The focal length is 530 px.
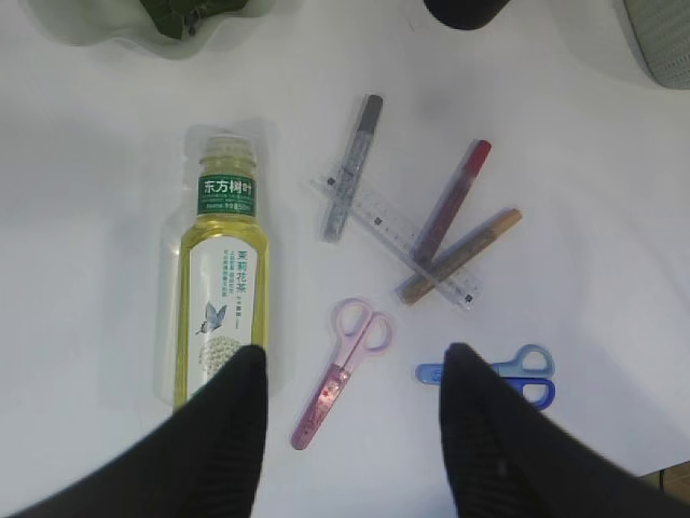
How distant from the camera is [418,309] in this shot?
1.455 feet

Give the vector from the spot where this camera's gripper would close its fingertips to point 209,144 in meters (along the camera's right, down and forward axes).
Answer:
(-0.099, -0.104, 0.258)

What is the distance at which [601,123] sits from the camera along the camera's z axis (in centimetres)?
50.1

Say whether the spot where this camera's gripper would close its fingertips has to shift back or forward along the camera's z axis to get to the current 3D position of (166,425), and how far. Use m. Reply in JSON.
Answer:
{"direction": "back", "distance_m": 0.036}

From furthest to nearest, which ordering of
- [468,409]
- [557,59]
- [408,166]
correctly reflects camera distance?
[557,59] > [408,166] > [468,409]

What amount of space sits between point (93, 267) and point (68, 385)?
0.086 meters

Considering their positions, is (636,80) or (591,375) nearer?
(591,375)

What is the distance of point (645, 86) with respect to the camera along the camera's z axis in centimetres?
51.7

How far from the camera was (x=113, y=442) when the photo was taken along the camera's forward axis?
385 mm

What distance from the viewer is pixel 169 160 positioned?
16.27 inches

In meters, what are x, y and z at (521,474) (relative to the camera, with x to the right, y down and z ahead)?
(0.023, 0.031, 0.071)

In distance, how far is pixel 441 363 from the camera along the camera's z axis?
1.454 feet

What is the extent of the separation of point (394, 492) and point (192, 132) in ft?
1.072

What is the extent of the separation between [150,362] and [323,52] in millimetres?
284

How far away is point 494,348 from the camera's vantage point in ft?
1.491

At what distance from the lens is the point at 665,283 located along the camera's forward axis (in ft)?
1.635

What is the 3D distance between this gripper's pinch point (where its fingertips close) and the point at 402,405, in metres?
0.331

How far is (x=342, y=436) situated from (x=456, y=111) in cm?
29.1

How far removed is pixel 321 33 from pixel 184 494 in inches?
17.17

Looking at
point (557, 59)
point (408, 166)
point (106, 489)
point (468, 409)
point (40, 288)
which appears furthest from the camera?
point (557, 59)

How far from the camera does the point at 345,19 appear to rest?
45.6cm

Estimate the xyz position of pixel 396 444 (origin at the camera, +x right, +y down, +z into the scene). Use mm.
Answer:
(41, 163, 428)

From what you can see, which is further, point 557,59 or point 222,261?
point 557,59

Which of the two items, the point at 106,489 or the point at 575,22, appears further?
the point at 575,22

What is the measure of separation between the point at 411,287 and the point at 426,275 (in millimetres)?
16

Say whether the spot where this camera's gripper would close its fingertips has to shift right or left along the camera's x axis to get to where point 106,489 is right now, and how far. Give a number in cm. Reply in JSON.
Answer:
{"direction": "left", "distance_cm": 3.3}

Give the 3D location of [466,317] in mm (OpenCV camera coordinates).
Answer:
(103, 65, 452)
